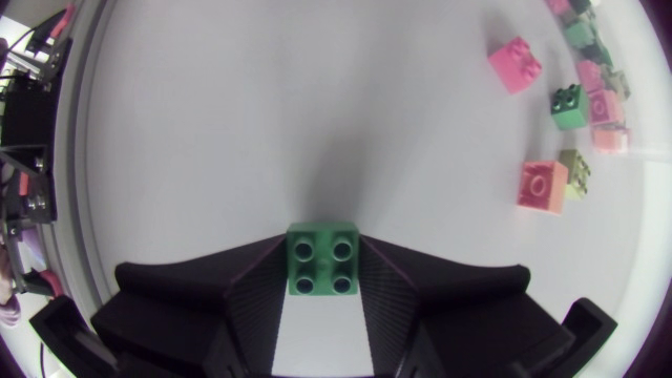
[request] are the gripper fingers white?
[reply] No, they're black.
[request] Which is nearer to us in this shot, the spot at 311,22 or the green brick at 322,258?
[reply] the green brick at 322,258
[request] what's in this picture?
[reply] A wrist camera view of a black gripper and a number of toy bricks on a pale surface, with some dark equipment at the left edge.
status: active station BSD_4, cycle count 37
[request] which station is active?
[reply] The active station is BSD_4.
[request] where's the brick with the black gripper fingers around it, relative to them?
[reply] It's between the two fingers.
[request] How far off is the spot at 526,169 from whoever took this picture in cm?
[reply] 12.2 cm
